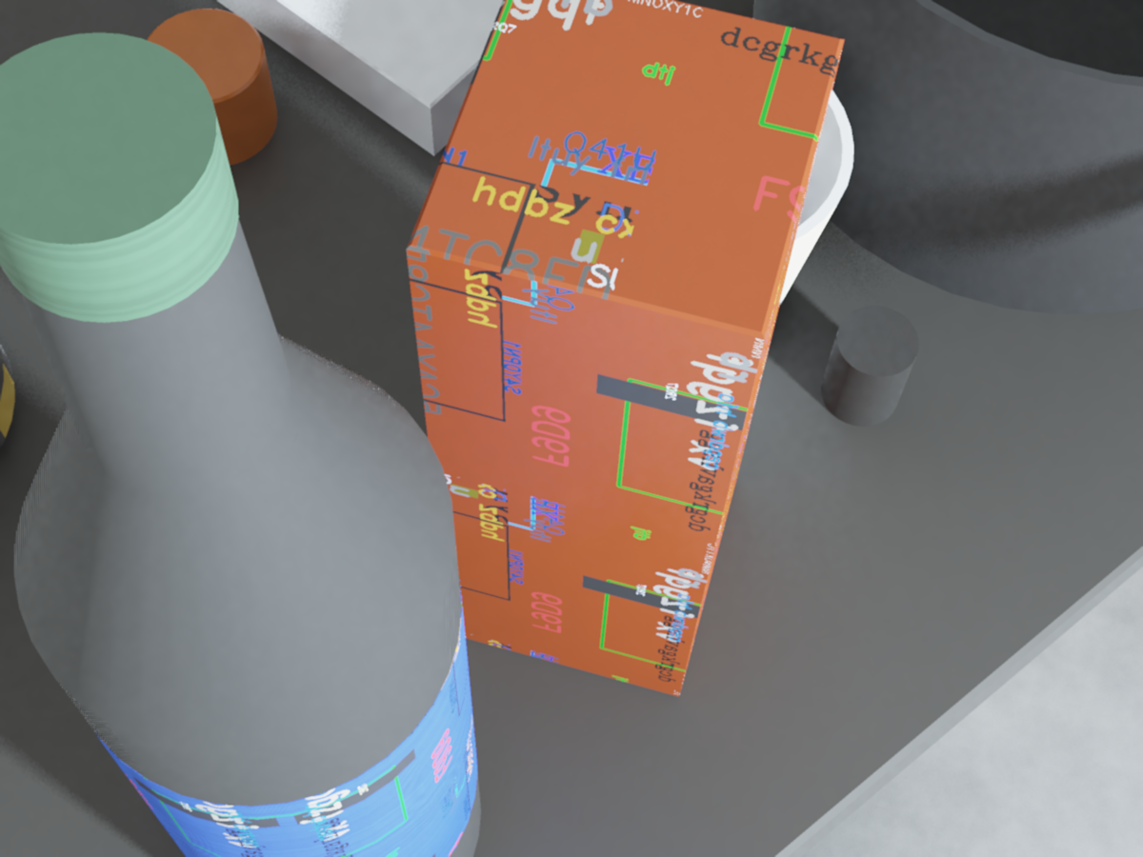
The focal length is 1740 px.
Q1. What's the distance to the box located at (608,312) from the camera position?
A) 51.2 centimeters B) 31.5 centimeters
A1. B)

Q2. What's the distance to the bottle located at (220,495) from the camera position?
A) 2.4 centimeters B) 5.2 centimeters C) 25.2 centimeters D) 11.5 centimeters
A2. C)

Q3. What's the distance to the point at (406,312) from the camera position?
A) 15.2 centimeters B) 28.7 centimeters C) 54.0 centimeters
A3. C)

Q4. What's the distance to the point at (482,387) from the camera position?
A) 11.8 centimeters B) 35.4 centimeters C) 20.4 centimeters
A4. B)

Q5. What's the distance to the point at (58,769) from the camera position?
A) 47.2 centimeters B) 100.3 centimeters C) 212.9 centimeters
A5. A)

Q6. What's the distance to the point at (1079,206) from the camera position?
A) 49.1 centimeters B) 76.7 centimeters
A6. A)

